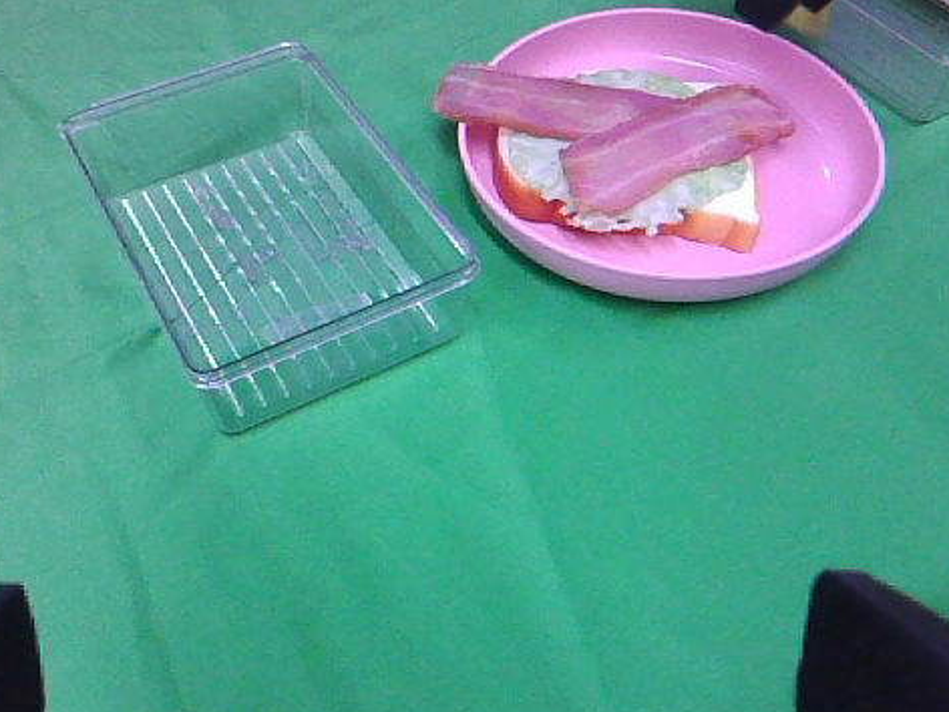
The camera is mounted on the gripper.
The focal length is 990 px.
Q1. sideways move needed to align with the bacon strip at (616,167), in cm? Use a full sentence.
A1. Taken left-right from the claw, the bacon strip at (616,167) is located 10.0 cm to the right.

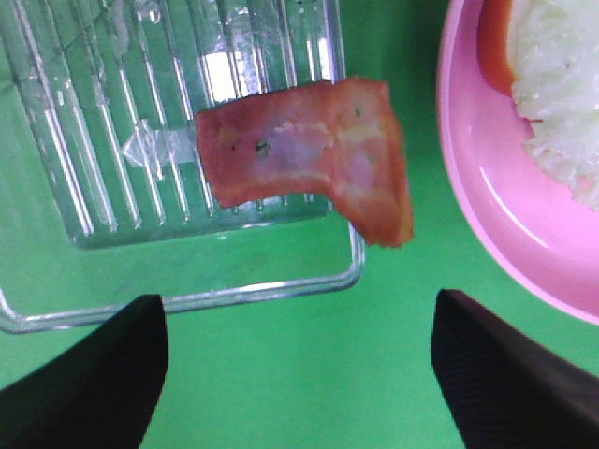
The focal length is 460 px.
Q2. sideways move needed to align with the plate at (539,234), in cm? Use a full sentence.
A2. Taken left-right from the claw, the plate at (539,234) is located 10.3 cm to the right.

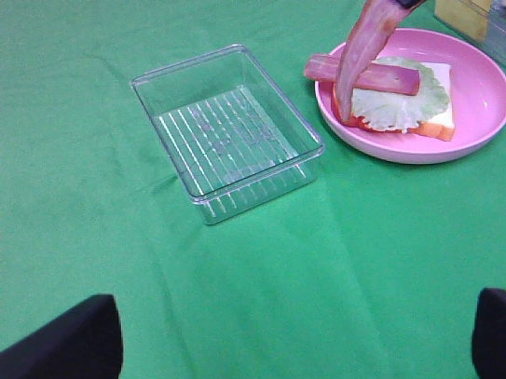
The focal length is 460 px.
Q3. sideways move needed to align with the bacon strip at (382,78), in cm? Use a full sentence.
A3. Taken left-right from the claw, the bacon strip at (382,78) is located 10.0 cm to the right.

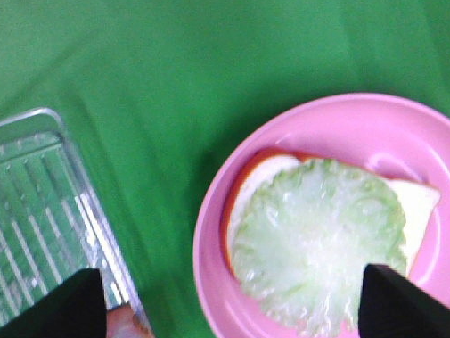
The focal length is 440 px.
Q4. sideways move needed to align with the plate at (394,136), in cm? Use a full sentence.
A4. Taken left-right from the claw, the plate at (394,136) is located 11.2 cm to the right.

